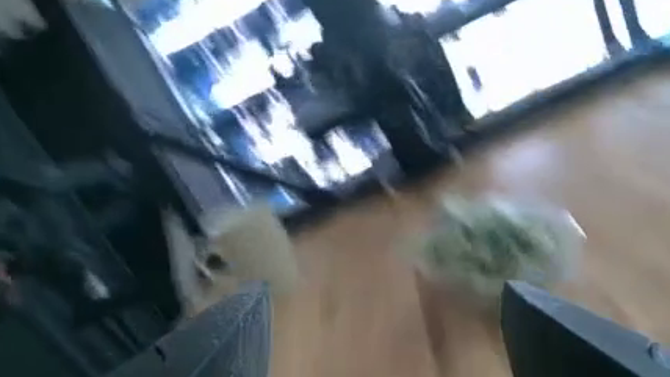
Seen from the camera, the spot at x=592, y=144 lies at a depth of 22.6 inches.
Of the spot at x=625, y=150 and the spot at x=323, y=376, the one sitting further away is the spot at x=625, y=150.
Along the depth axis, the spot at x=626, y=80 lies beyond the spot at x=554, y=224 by 13.0 inches.
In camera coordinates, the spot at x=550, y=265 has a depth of 13.7 inches.
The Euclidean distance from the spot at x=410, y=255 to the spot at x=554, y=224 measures 7.5 inches.
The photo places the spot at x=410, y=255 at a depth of 21.2 inches.
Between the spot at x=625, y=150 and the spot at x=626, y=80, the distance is 9.3 inches.
